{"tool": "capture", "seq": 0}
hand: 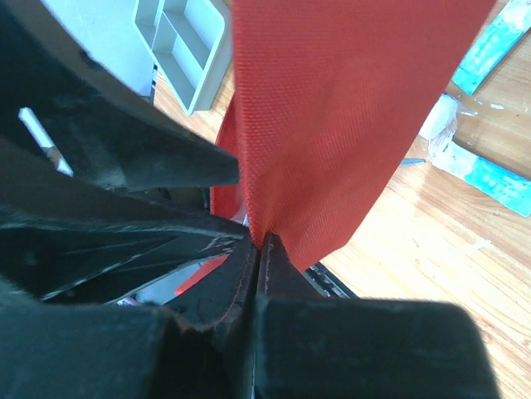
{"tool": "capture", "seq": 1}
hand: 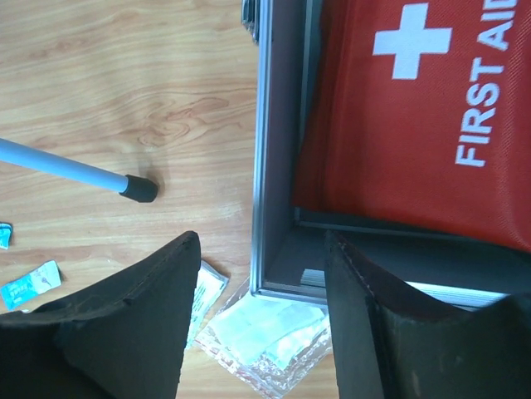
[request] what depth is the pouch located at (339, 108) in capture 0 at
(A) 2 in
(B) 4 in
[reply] B
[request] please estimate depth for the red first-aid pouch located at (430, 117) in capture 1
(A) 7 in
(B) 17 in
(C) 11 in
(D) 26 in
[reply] A
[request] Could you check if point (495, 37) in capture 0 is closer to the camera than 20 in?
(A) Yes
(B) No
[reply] A
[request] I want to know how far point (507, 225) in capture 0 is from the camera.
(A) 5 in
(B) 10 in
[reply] B
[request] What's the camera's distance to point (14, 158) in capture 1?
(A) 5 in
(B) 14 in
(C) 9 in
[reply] C
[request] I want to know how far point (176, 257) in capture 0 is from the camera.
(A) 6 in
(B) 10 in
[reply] A
